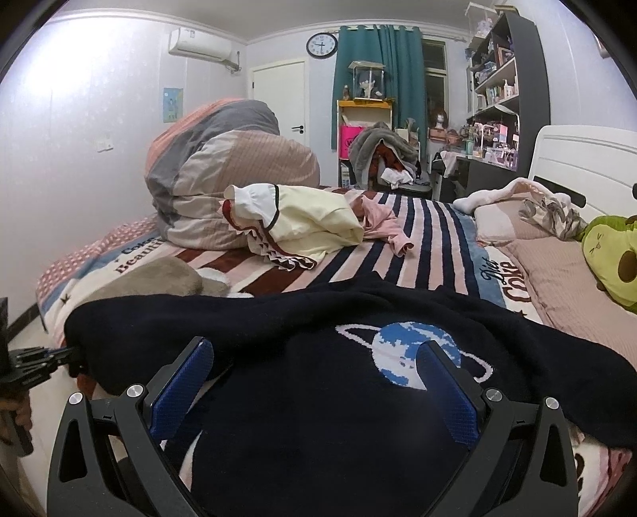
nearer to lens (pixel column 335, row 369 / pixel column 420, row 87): pixel column 335, row 369
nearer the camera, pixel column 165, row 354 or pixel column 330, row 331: pixel column 165, row 354
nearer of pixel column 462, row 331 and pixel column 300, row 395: pixel column 300, row 395
